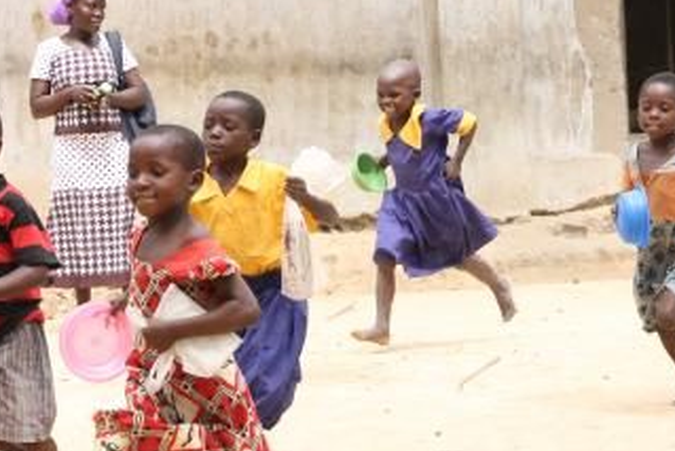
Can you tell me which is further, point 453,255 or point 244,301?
point 453,255

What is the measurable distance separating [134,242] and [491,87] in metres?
7.75

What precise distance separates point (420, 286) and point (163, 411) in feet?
23.4

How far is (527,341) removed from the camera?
29.7ft

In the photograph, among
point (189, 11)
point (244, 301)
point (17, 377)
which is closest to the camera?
point (244, 301)

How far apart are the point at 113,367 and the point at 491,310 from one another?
533cm

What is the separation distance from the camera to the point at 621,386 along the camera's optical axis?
7769mm

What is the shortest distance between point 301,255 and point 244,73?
6.27m

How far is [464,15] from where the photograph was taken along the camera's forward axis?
485 inches

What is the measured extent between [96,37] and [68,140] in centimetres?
44

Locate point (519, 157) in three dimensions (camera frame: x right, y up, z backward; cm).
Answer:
(99, 37, -1253)

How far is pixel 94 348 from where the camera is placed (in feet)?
17.2

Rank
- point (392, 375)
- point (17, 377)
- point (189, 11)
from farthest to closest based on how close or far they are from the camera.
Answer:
point (189, 11), point (392, 375), point (17, 377)

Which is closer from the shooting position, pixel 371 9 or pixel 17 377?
pixel 17 377

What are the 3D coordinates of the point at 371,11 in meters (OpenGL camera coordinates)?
(0.18, 1.13, -12.16)

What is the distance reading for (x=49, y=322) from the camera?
415 inches

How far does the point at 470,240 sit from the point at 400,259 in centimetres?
32

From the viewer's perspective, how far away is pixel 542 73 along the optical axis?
12.6m

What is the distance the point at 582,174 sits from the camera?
501 inches

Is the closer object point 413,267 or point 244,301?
point 244,301

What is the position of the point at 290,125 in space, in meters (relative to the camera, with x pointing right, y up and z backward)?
(-0.24, 0.52, -11.94)

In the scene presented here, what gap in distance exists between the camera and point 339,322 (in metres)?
10.2

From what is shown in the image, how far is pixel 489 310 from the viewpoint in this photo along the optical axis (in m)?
10.5
